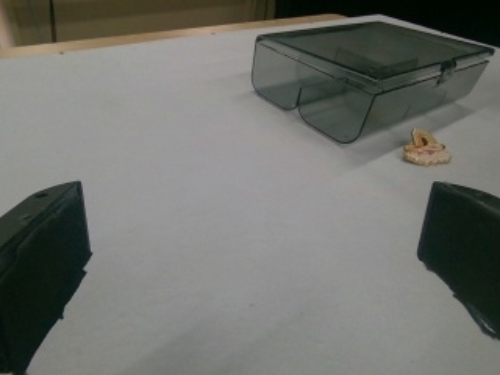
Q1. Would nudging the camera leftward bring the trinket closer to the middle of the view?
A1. no

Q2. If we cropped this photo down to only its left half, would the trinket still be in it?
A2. no

